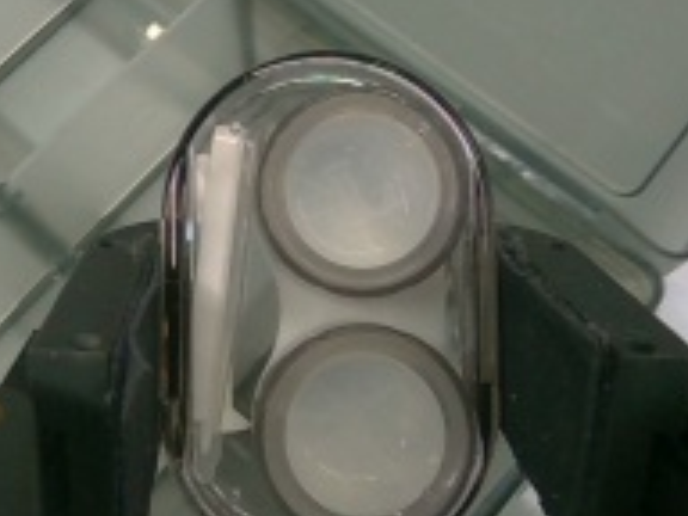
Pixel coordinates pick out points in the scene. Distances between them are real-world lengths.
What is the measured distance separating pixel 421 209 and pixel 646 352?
0.086 feet

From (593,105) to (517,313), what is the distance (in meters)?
0.119

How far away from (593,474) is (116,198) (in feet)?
0.420

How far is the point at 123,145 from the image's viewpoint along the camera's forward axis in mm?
158

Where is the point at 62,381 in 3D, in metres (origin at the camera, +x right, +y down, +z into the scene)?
(-0.023, 0.010, 0.063)

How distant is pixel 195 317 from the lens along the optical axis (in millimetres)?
83

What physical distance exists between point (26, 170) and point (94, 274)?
0.215ft

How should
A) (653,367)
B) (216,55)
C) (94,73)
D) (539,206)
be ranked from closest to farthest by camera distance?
(653,367) < (539,206) < (216,55) < (94,73)

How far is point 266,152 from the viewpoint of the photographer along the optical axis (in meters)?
0.084

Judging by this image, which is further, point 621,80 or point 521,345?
point 621,80

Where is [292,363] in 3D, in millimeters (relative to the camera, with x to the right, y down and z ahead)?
(-6, 11, 81)

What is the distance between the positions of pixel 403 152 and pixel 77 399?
4.2cm

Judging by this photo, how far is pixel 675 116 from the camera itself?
0.615 ft

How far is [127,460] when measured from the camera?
0.068 m

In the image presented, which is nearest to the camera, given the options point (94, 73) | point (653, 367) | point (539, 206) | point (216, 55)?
point (653, 367)

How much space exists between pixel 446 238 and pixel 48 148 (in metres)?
0.084

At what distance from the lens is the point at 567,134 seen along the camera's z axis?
18.4cm

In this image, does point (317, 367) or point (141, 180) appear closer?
point (317, 367)

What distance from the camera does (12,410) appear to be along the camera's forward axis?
0.061m

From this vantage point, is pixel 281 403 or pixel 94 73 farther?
pixel 94 73

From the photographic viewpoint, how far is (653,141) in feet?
0.607

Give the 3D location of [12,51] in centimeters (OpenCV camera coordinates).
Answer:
(-8.2, -5.1, 18.3)

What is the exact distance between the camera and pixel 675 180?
181 mm
